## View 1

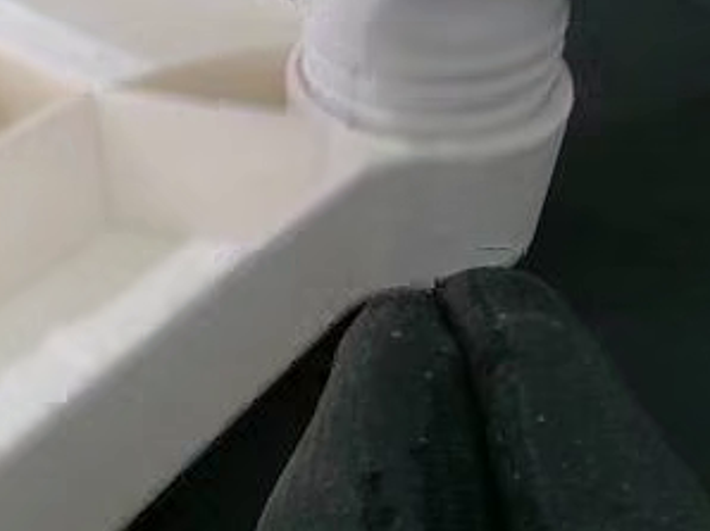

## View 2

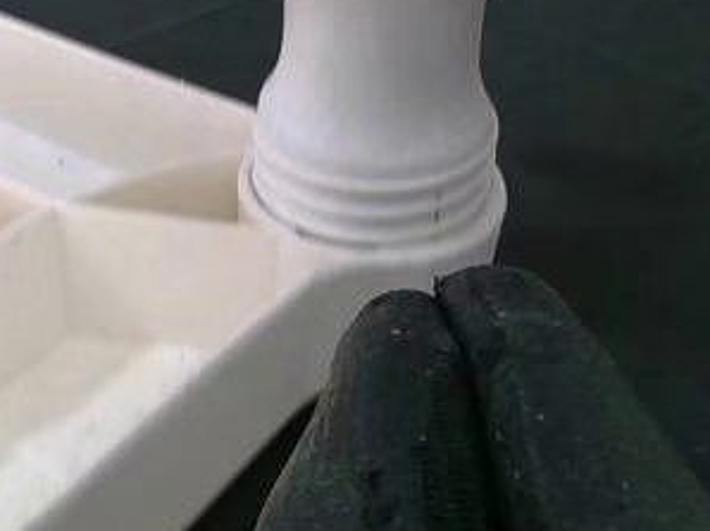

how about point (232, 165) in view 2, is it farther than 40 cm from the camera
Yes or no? No.
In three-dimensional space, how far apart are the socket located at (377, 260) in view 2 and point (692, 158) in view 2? ~15.8 cm
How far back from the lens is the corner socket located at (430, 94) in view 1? About 17.6 cm from the camera.
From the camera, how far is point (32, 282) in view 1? Looks like 19.3 cm.
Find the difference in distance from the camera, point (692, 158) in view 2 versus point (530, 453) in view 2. By about 24.2 cm.
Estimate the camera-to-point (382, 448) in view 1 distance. It's about 6.7 cm away.
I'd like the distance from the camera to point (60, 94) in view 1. 20.8 cm.
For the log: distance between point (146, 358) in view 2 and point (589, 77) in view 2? They're about 21.2 cm apart.
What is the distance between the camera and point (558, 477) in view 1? Somewhere near 6.4 cm.
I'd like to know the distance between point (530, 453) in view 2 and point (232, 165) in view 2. Around 16.6 cm.
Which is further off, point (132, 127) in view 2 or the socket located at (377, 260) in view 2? I'd go with point (132, 127) in view 2.
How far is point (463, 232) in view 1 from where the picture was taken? Estimated at 19.8 cm.
